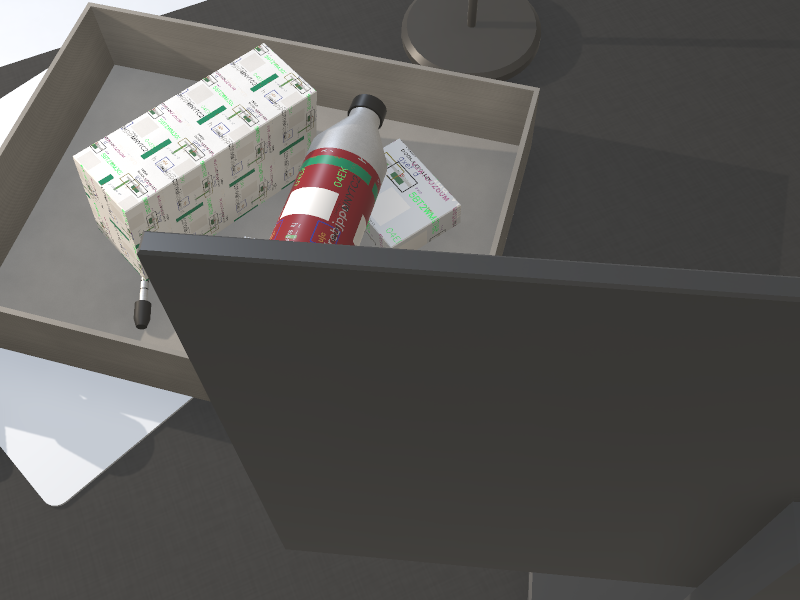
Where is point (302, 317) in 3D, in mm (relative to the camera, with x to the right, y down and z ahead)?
(-30, 5, 290)

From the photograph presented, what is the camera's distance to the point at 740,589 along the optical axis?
0.445m

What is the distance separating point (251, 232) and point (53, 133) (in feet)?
0.639

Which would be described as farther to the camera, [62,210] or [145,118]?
[62,210]

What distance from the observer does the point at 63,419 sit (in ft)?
2.336

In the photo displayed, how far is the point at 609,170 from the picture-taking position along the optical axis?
81.6cm

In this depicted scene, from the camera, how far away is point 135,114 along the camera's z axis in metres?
0.853

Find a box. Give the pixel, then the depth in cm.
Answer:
(202,154), 69.5 cm

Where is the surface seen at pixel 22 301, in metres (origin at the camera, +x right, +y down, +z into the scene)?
(-0.304, 0.001, 0.760)

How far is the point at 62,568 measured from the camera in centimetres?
65.9

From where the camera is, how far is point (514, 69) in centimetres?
85.7

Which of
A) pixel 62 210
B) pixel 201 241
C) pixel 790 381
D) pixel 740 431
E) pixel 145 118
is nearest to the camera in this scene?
pixel 201 241

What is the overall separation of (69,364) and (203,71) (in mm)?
296

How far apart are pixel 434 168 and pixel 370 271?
56.5cm

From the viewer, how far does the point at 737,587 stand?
450 millimetres

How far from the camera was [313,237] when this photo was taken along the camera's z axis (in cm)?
66.8

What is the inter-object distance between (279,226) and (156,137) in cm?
11.6

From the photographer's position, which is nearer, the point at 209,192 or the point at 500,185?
the point at 209,192
